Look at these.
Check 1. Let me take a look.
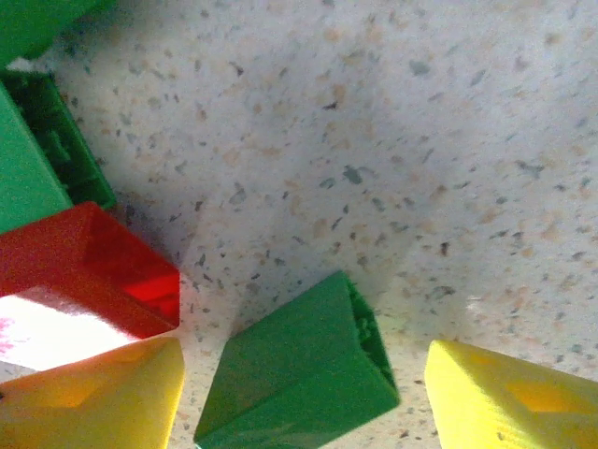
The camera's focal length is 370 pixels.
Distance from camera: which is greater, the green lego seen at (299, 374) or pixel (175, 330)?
Pixel (175, 330).
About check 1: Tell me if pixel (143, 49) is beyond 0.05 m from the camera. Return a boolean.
True
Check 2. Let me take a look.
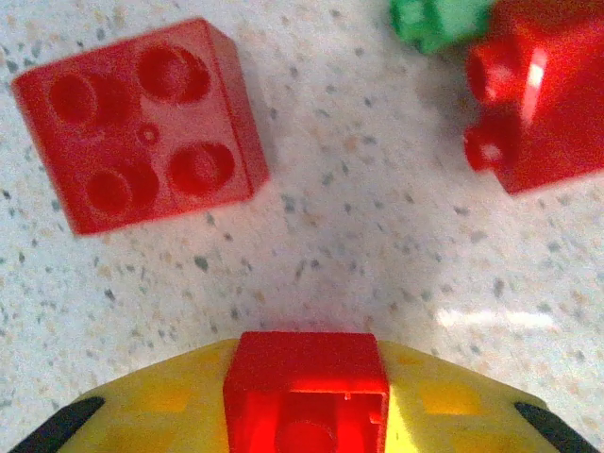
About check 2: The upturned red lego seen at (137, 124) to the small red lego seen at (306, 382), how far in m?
0.057 m.
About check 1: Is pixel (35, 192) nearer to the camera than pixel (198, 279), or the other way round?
Pixel (35, 192).
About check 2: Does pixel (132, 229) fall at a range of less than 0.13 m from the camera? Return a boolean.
True
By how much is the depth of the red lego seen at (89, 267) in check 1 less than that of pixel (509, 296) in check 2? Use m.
0.026 m.
